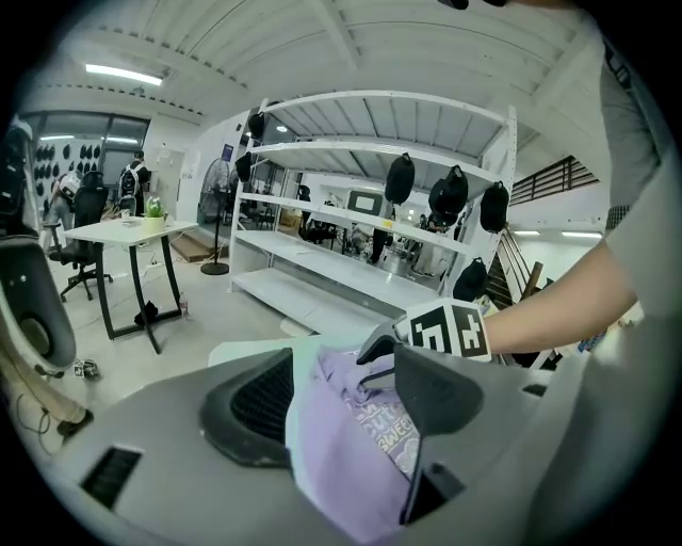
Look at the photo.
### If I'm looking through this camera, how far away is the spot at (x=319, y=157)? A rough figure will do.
I'd say 111 centimetres.

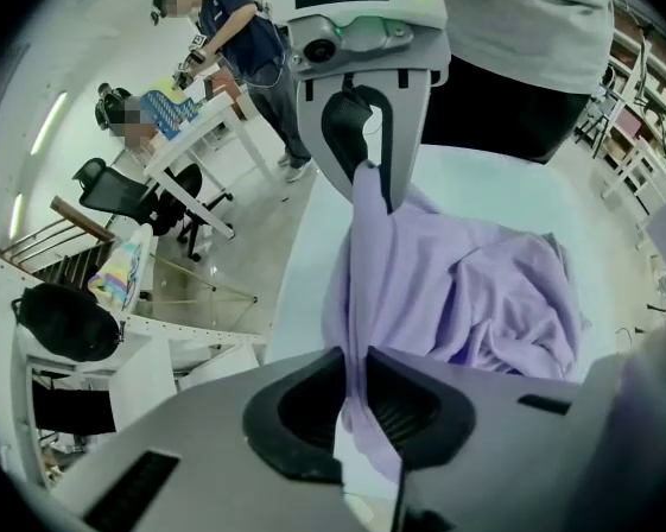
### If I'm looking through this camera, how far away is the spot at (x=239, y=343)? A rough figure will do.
I'd say 75 centimetres.

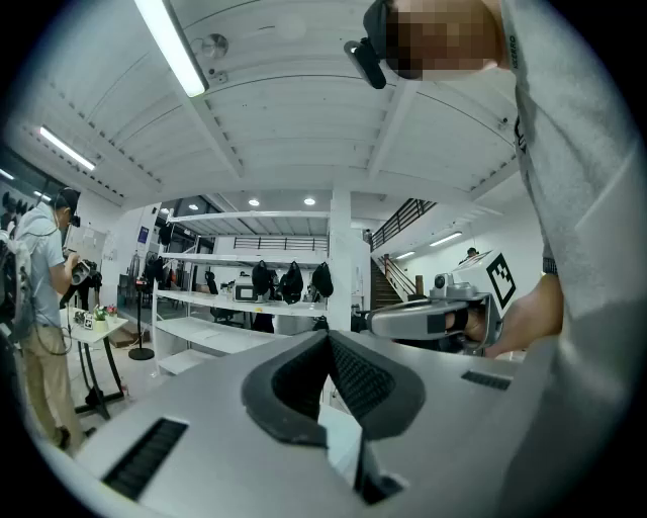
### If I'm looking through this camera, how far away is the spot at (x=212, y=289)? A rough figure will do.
I'd say 230 centimetres.

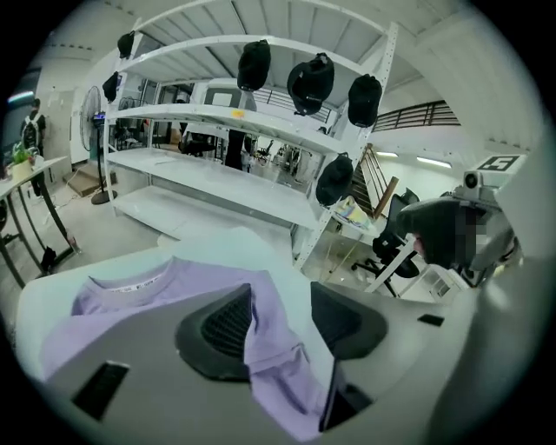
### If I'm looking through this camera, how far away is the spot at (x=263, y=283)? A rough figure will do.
I'd say 23 centimetres.

